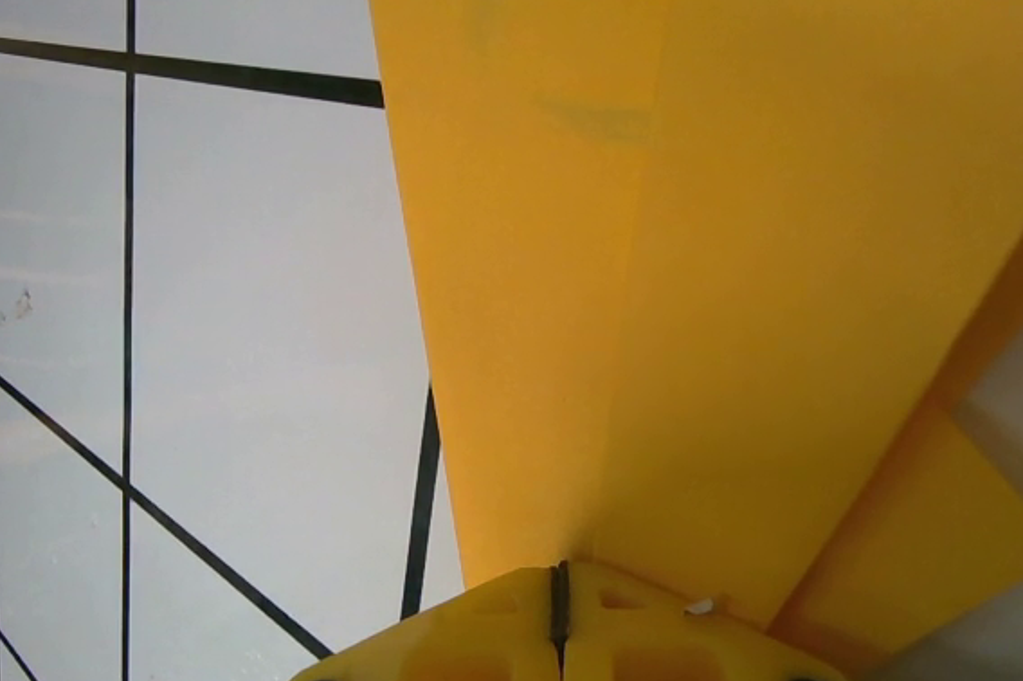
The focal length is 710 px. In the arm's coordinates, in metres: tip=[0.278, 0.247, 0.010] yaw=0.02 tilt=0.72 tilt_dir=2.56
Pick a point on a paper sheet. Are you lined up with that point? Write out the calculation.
Paper sheet: pixel (728, 229)
Where the gripper would land, going straight down: (568, 603)
Offset right in the picture ≈ 0.024 m
Offset up in the picture ≈ 0.048 m
Picture right, in the arm's axes = (cos(yaw), sin(yaw)) = (cos(0.02), sin(0.02)) = (1.000, 0.020)
Picture up, in the arm's axes = (-sin(yaw), cos(yaw)) = (-0.020, 1.000)
Move = offset right · picture right + offset up · picture up = 0.024 · (1.000, 0.020) + 0.048 · (-0.020, 1.000) = (0.023, 0.048) m
New position = tip + move = (0.278, 0.247) + (0.023, 0.048) = (0.301, 0.295) m
Length of the move = √(0.023² + 0.048²) = 0.053 m
Lined up (within 0.02 m)? 0.053 ≥ 0.02, so no
